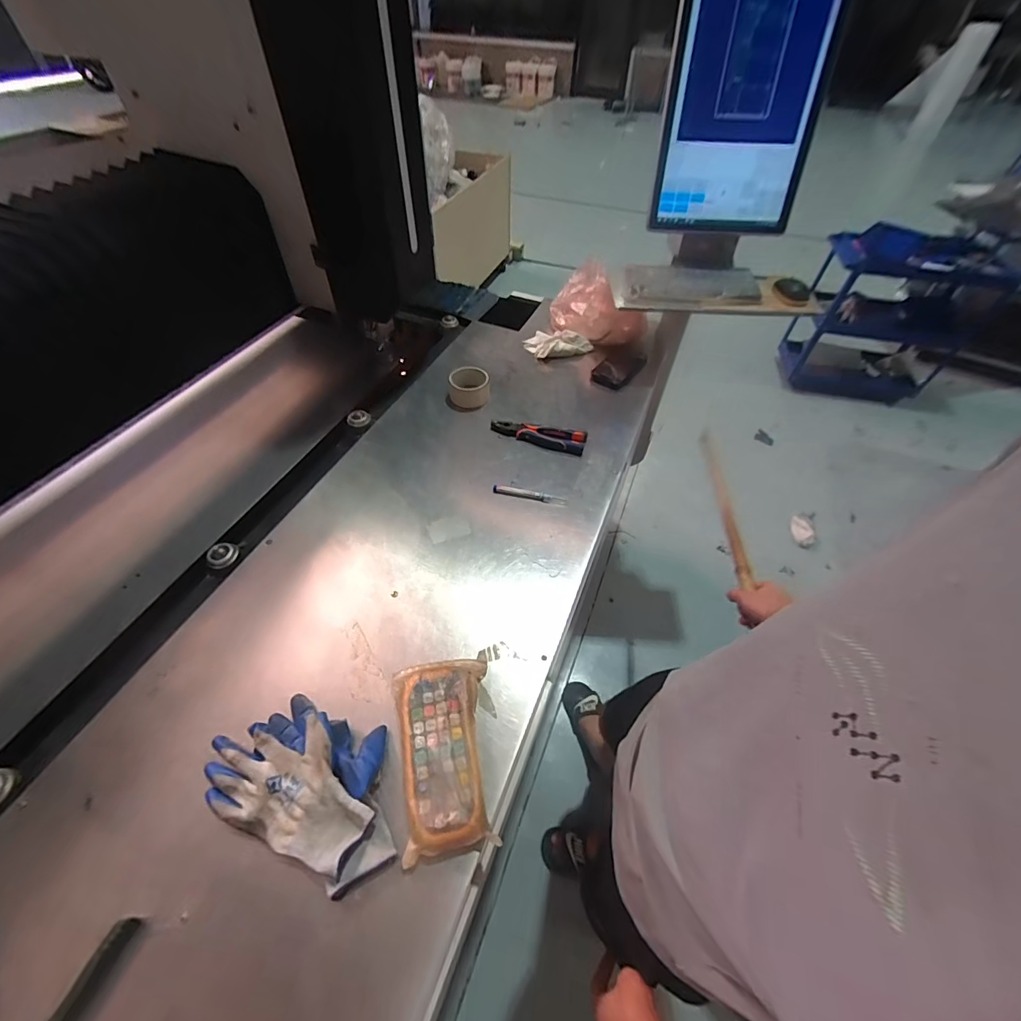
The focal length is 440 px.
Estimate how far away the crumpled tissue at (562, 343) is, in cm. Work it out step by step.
Edge pixels: (522, 346), (592, 344)
Actual size parallel to the image plane: about 17.6 cm
Size in the image = sqrt((592 - 522)^2 + (346 - 344)^2) = 70 px
Depth = focal length * actual size / size in the image = 440 * 17.6 / 70 = 110.6 cm
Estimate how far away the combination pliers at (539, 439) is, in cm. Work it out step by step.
Edge pixels: (490, 428), (586, 442)
Actual size parallel to the image plane: about 20.1 cm
Size in the image = sqrt((586 - 490)^2 + (442 - 428)^2) = 97 px
Depth = focal length * actual size / size in the image = 440 * 20.1 / 97 = 91.2 cm
